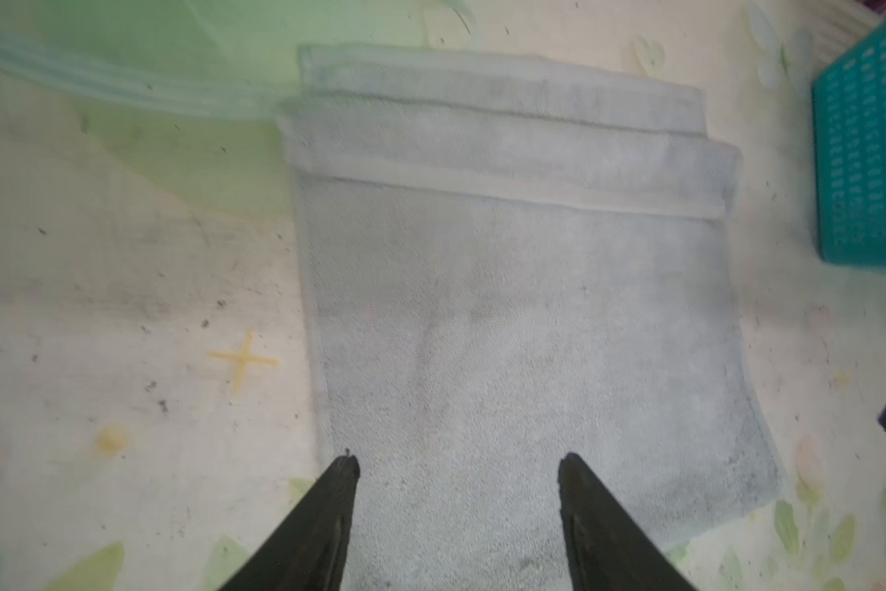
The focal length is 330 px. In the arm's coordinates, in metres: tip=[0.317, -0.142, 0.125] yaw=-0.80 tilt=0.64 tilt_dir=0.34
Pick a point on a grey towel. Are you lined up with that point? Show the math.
Grey towel: at (515, 267)
Spot straight below the gripper: (399, 397)
Gap right in the image ≈ 0.079 m
Gap up in the image ≈ 0.077 m
Image right, in the arm's axes = (cos(yaw), sin(yaw)) = (cos(-0.80), sin(-0.80)) = (0.697, -0.717)
Image up, in the arm's axes = (-sin(yaw), cos(yaw)) = (0.717, 0.697)
Move = gap right * image right + gap up * image up = 0.079 * (0.697, -0.717) + 0.077 * (0.717, 0.697) = (0.110, -0.003) m
Target = tip + move = (0.317, -0.142) + (0.110, -0.003) = (0.427, -0.145) m
Distance to move = sqrt(0.110^2 + (-0.003)^2) = 0.110 m
Lined up (within 0.02 m)? 0.110 >= 0.02, so no
